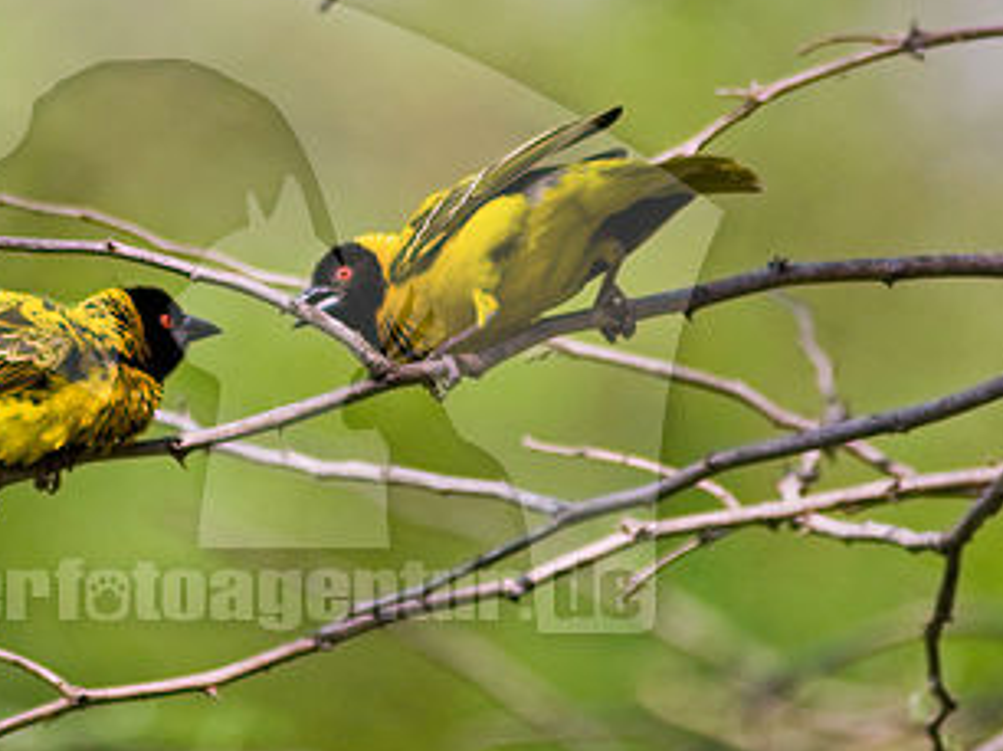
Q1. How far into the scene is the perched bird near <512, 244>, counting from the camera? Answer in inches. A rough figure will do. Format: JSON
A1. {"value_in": 32}

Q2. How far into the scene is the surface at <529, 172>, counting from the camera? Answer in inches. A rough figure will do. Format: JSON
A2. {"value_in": 32}

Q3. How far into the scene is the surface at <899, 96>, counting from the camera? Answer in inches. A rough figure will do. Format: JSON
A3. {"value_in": 37}

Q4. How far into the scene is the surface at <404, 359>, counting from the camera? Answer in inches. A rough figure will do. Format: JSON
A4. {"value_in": 32}

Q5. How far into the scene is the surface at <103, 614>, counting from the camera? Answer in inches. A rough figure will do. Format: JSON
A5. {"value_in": 36}

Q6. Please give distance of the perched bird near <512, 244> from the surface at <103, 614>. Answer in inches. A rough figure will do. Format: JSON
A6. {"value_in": 8}

